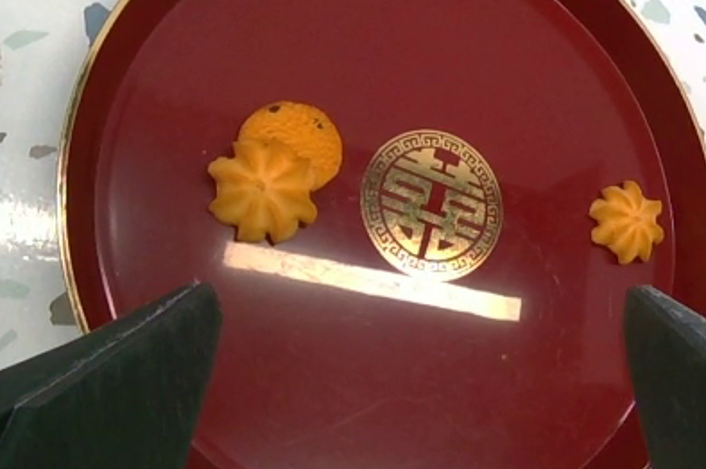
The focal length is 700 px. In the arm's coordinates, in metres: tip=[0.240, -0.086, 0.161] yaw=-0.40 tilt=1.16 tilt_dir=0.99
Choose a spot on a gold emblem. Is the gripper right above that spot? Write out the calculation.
Gold emblem: pixel (432, 203)
Where the gripper would land: (285, 344)
Offset right in the image ~ 0.062 m
Offset up in the image ~ 0.065 m
Image right, in the arm's axes = (cos(yaw), sin(yaw)) = (cos(-0.40), sin(-0.40)) = (0.921, -0.389)
Image up, in the arm's axes = (-sin(yaw), cos(yaw)) = (0.389, 0.921)
Move = offset right * image right + offset up * image up = 0.062 * (0.921, -0.389) + 0.065 * (0.389, 0.921) = (0.082, 0.036) m
Goal = tip + move = (0.240, -0.086) + (0.082, 0.036) = (0.322, -0.050) m
Length of the move = sqrt(0.082**2 + 0.036**2) = 0.090 m
Lined up (within 0.02 m)? 0.090 >= 0.02, so no
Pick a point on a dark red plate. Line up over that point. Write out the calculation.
Dark red plate: pixel (413, 22)
Where the gripper would land: (285, 344)
Offset right in the image ~ 0.050 m
Offset up in the image ~ 0.155 m
Image right, in the arm's axes = (cos(yaw), sin(yaw)) = (cos(-0.40), sin(-0.40)) = (0.921, -0.389)
Image up, in the arm's axes = (-sin(yaw), cos(yaw)) = (0.389, 0.921)
Move = offset right * image right + offset up * image up = 0.050 * (0.921, -0.389) + 0.155 * (0.389, 0.921) = (0.106, 0.123) m
Goal = tip + move = (0.240, -0.086) + (0.106, 0.123) = (0.346, 0.037) m
Length of the move = sqrt(0.106**2 + 0.123**2) = 0.162 m
Lined up before moving (within 0.02 m)? 0.162 >= 0.02, so no
